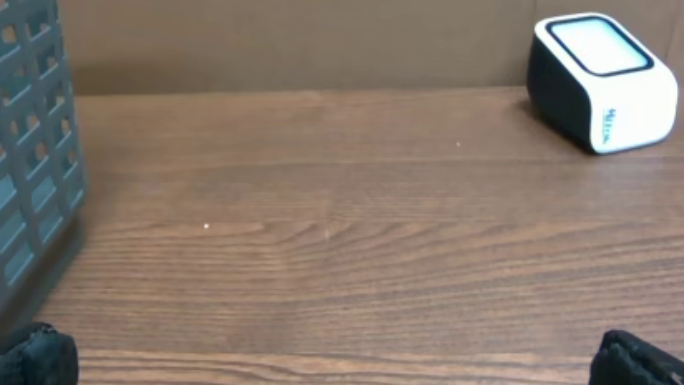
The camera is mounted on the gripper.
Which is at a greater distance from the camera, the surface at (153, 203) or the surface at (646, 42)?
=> The surface at (646, 42)
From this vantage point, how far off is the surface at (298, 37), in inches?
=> 23.9 inches
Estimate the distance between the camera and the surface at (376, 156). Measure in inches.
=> 19.1 inches
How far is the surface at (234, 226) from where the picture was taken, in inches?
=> 16.0 inches
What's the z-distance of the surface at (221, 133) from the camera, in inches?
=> 21.1 inches
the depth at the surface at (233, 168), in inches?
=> 18.8 inches
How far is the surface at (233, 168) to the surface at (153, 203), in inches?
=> 3.0 inches
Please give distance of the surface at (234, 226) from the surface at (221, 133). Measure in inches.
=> 6.3 inches
